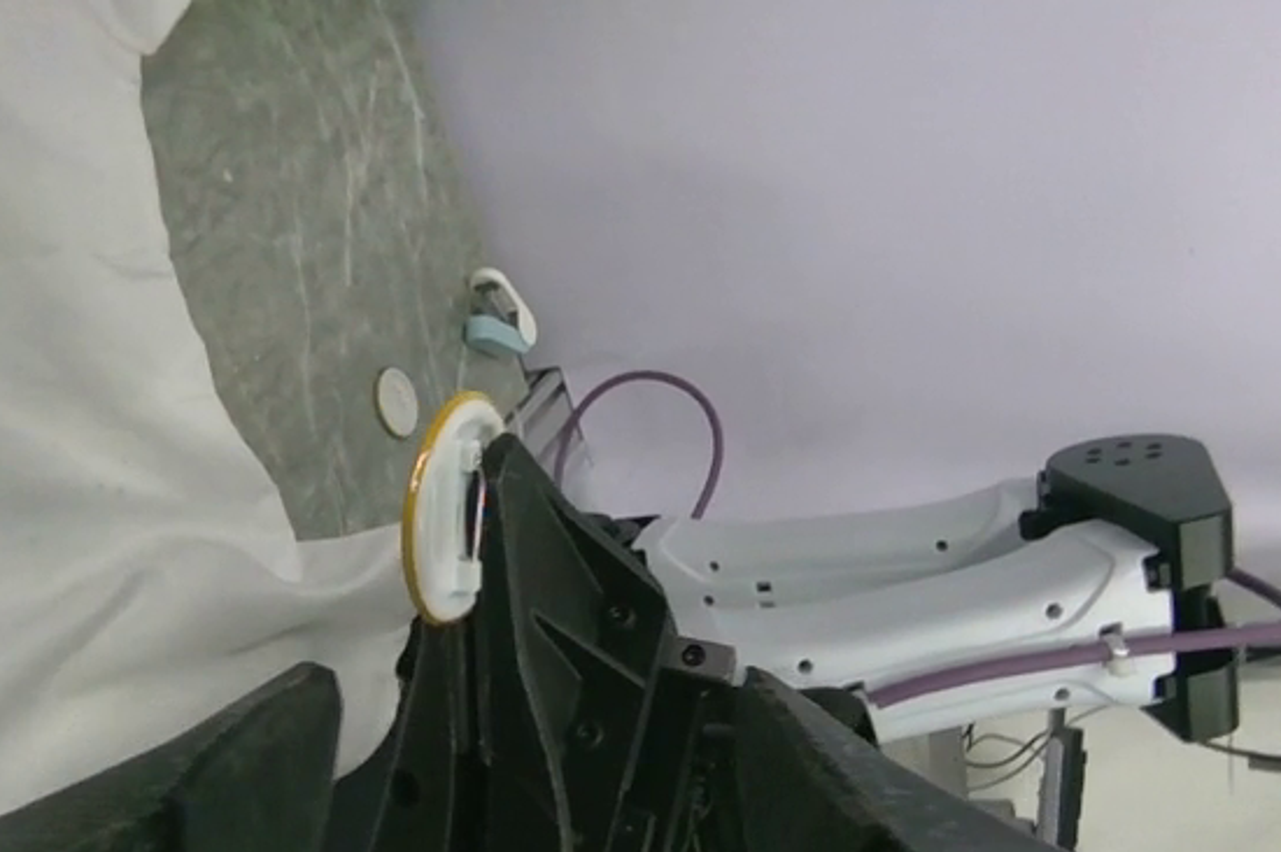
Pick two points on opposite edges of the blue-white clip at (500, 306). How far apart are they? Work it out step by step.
Real size ≈ 5.9 cm
Edge pixels: (500, 273), (500, 357)
Size in pixels = 357 - 273 = 84 px
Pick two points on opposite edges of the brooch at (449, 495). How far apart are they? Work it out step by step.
Real size ≈ 4.4 cm
Edge pixels: (429, 623), (467, 391)
Size in pixels = √((467 - 429)² + (623 - 391)²) = 235 px
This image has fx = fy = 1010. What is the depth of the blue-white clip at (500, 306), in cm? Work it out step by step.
Depth = focal length · real size / size in pixels = 1010 · 5.9 / 84 = 70.9 cm
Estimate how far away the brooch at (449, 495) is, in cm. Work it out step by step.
Depth = focal length · real size / size in pixels = 1010 · 4.4 / 235 = 18.9 cm
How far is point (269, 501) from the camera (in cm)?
46.2
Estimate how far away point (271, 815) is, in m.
0.118
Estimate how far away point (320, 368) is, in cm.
54.1
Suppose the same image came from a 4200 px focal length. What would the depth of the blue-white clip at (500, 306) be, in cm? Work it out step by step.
Depth = focal length · real size / size in pixels = 4200 · 5.9 / 84 = 295.0 cm
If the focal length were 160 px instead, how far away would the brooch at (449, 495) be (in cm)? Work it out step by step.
Depth = focal length · real size / size in pixels = 160 · 4.4 / 235 = 3.0 cm
